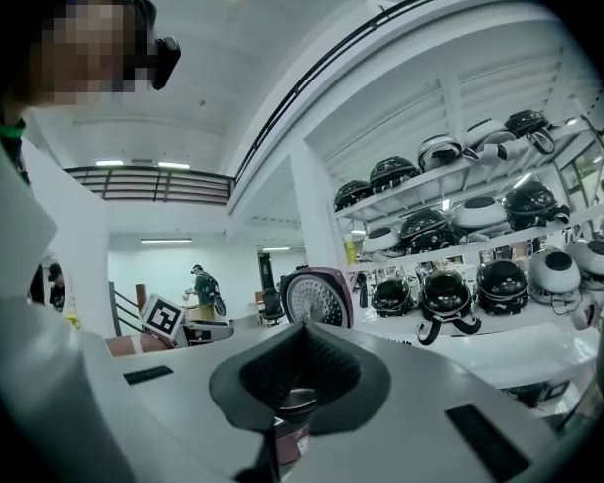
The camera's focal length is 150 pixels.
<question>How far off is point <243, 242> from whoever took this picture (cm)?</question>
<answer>~461.3cm.</answer>
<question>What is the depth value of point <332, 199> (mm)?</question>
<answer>~1230mm.</answer>
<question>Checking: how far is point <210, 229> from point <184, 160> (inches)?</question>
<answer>~141.6in.</answer>
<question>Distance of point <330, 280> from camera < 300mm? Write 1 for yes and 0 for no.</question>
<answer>0</answer>
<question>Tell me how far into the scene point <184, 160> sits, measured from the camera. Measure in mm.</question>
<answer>~4523mm.</answer>
